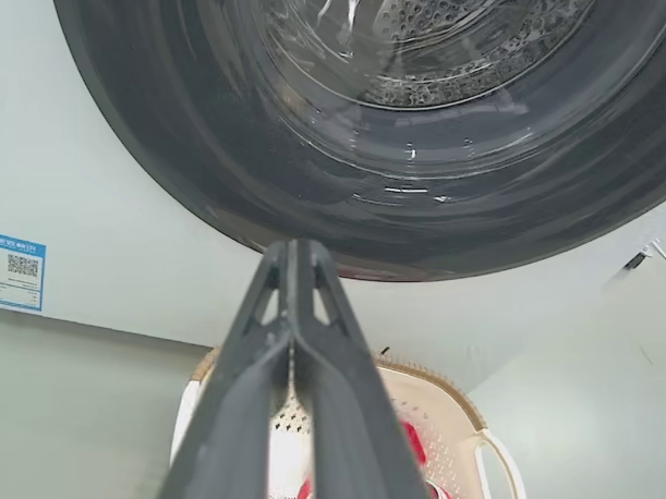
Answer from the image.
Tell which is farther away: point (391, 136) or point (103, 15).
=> point (391, 136)
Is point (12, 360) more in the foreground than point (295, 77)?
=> no
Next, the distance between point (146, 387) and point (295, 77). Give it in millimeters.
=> 347 millimetres
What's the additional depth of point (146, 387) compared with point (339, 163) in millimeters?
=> 114 millimetres
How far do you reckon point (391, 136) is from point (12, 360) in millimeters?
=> 413 millimetres
